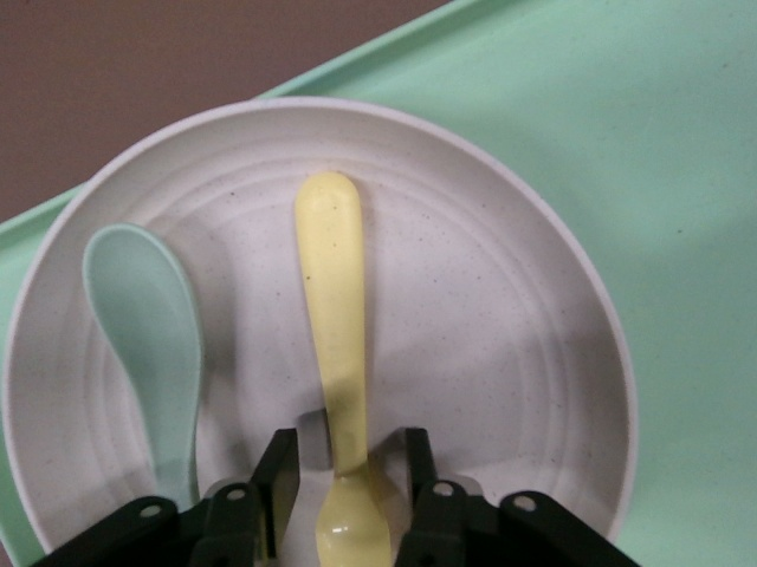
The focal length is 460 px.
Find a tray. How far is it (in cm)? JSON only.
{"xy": [616, 103], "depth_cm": 14.5}
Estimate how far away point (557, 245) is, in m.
0.13
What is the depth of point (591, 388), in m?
0.14
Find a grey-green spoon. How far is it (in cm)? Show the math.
Pixel: (140, 295)
Edges: (114, 225), (194, 444)
Size in pixels = √((194 - 114)² + (444 - 225)²) = 233 px
Actual size ≈ 7.6 cm
Depth = focal length · actual size / size in pixels = 460 · 7.6 / 233 = 15.0 cm
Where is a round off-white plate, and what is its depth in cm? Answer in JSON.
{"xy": [498, 353], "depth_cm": 15.4}
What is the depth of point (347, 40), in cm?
15.3
